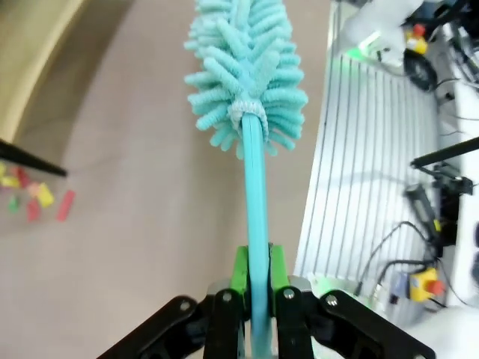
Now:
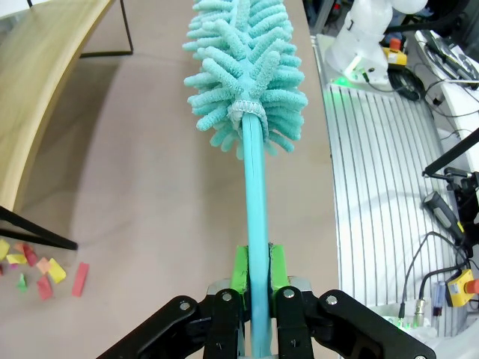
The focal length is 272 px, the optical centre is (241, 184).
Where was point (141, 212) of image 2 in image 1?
[130, 148]
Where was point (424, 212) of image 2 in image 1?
[404, 201]
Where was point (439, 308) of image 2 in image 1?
[397, 297]
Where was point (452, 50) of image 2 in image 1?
[476, 53]
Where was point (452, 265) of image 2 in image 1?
[419, 259]
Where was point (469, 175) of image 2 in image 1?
[458, 178]
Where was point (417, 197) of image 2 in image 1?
[401, 184]
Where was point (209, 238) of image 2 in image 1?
[187, 183]
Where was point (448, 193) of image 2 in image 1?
[434, 189]
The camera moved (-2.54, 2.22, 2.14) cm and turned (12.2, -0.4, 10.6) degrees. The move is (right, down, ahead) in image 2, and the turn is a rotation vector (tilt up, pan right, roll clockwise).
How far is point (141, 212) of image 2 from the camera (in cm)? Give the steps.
Match in image 1: (130, 148)
Lens distortion: too large to triangulate
Depth ≈ 37.7 cm
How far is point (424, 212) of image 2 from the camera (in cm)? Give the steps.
Match in image 1: (404, 201)
Lens distortion: too large to triangulate
Depth ≈ 59.7 cm
